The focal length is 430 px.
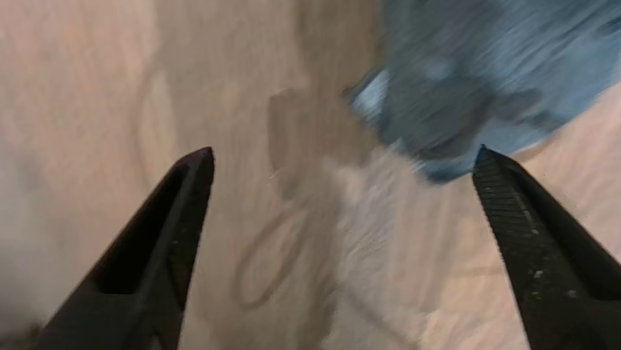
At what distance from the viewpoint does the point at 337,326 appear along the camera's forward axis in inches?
12.07

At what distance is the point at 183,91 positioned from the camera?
0.728 ft

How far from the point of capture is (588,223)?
217 millimetres

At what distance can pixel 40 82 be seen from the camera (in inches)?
9.34

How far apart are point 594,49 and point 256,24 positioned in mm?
133

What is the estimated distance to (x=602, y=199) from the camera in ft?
0.683

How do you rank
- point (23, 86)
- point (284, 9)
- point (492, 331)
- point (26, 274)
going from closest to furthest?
point (284, 9) → point (23, 86) → point (492, 331) → point (26, 274)

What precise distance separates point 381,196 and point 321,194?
3.4 cm

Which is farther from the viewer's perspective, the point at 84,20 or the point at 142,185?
the point at 142,185

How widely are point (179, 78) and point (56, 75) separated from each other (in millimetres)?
73

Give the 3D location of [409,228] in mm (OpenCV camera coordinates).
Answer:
(56, 30, 243)

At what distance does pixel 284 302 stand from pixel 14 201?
20.5cm

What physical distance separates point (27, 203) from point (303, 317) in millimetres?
212

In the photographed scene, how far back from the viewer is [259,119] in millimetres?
222

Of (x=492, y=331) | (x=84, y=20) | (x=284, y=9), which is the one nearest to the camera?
(x=284, y=9)

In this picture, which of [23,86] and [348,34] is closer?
[348,34]

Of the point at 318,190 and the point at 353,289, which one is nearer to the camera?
the point at 318,190

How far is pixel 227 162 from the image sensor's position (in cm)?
24.2

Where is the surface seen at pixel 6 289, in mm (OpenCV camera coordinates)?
(-270, 101, 374)

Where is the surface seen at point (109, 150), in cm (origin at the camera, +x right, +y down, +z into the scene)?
(-12.1, -1.5, 25.5)

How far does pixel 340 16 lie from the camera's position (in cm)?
18.4

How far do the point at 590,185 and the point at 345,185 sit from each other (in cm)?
12.1

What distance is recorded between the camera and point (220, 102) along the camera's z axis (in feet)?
0.724
